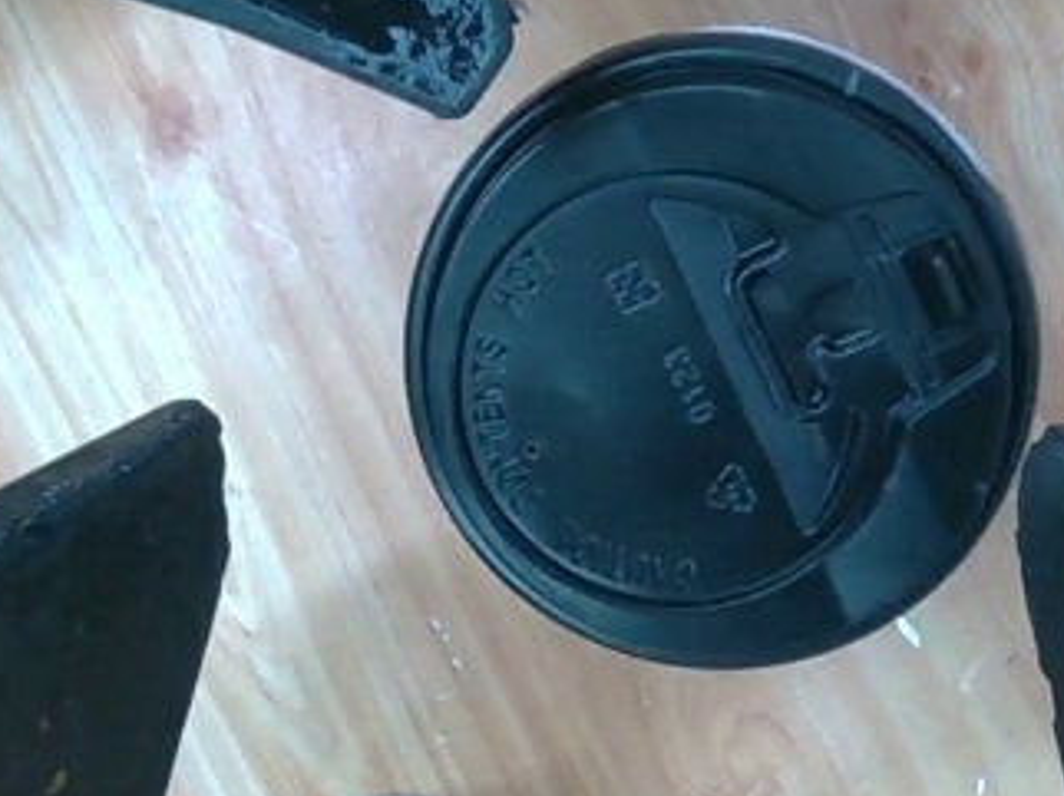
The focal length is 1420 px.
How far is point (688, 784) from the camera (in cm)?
31.5
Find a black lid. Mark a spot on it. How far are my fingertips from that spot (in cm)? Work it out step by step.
Where the fingertips would meet: pixel (619, 441), depth ≈ 14.9 cm
Black lid: pixel (725, 341), depth ≈ 19.0 cm
Forward = object depth - fingertip depth = 19.0 - 14.9 = 4.1 cm
Right of the fingertips ≈ 1.2 cm
Down from the fingertips ≈ -0.8 cm
Distance = √(forward² + right² + down²) = √(4.1² + 1.2² + (-0.8)²) = 4.3 cm
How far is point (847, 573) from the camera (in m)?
0.19
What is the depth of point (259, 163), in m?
0.32
